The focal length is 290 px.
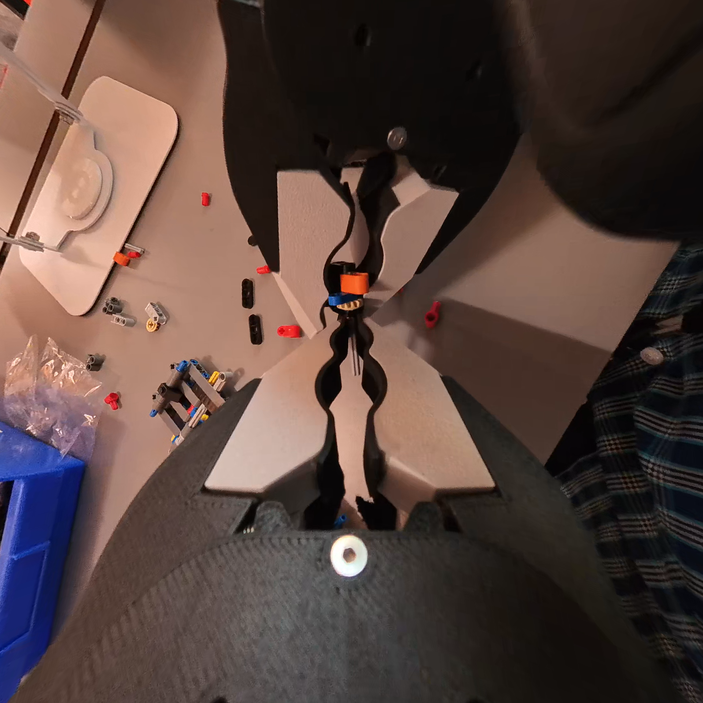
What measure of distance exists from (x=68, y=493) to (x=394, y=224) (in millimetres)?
356

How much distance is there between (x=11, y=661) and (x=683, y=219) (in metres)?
0.453

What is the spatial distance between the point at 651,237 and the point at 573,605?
54 mm

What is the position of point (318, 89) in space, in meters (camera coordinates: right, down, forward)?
(-0.008, -0.063, 0.071)

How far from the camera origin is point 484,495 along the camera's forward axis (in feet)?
0.205

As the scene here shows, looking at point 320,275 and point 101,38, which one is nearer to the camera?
point 320,275

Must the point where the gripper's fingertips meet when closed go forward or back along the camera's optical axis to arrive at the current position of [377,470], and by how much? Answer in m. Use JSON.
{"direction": "back", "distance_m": 0.081}

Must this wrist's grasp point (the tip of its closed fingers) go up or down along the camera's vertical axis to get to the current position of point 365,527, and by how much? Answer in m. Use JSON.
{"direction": "down", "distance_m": 0.126}

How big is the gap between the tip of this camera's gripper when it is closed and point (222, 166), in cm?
20.6

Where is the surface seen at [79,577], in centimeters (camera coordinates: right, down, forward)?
(-24.9, 20.7, 26.9)

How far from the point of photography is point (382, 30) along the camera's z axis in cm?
6.5

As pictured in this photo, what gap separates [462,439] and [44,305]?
449 mm

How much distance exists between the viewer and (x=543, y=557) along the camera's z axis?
52mm

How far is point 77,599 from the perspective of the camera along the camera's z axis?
268 millimetres

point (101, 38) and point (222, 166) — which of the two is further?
point (101, 38)

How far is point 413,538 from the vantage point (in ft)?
0.169

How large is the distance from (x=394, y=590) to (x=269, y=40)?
0.350 feet

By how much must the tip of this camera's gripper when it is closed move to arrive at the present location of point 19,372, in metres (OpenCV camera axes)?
(-0.346, 0.037, 0.156)

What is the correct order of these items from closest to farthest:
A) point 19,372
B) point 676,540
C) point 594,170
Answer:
point 594,170
point 676,540
point 19,372

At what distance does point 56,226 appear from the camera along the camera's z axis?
12.50 inches

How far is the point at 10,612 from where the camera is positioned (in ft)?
0.756

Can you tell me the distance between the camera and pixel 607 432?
0.171 metres

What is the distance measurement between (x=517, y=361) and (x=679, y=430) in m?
0.066

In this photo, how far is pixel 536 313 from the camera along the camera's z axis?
0.162 meters

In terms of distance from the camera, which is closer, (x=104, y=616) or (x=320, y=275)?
(x=104, y=616)

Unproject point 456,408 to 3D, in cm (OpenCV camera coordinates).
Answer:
(2.9, 1.6, 8.3)

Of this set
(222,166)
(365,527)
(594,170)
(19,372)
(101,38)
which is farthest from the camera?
(101,38)
